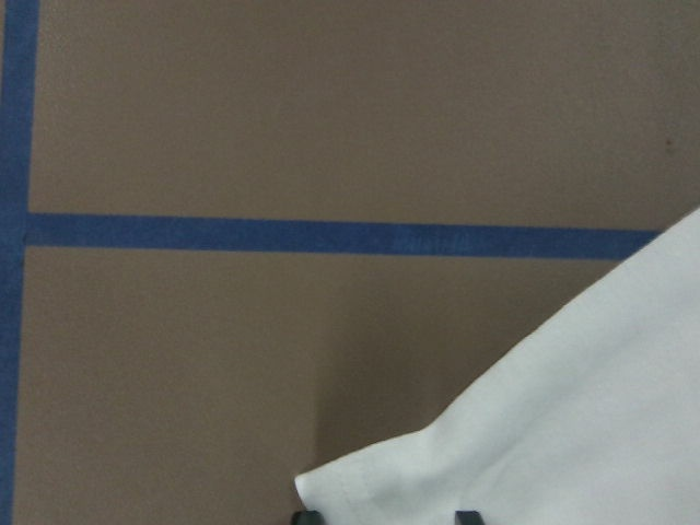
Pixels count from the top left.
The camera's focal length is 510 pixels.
[request] Find the distance between the point at column 677, row 199 and the camera.
Options: 0.164 m | 0.332 m
[reply] 0.164 m
[request] Give the depth of the point at column 613, row 452 relative to the camera.
Options: 0.263 m | 0.443 m | 0.156 m
[reply] 0.156 m
[request] what is distance of the point at column 201, row 135 to the camera
Options: 0.475 m | 0.272 m | 0.156 m
[reply] 0.156 m
[request] How far is the point at column 126, row 232 from where the picture was taken?
Options: 0.260 m | 0.153 m
[reply] 0.153 m
